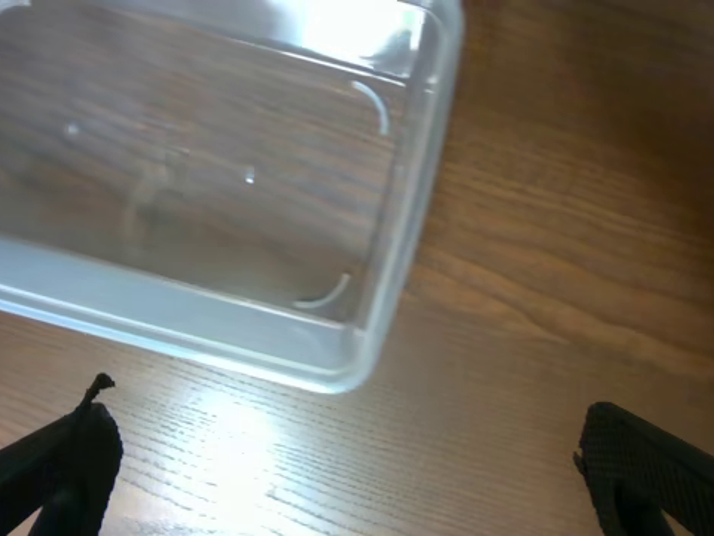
how far the container at x=170, y=166 from pixel x=433, y=262
A rough figure will do.
Answer: Approx. 180 mm
Camera distance of the container at x=170, y=166? A rough figure will do.
Answer: Approx. 307 mm
Can you tell if pixel x=573, y=367 is more than 500 mm away from the camera? Write 1 for yes and 0 for no.
Answer: 0
From where this photo was taken, how far away is pixel x=433, y=262? A rough figure will do.
Answer: Approx. 308 mm
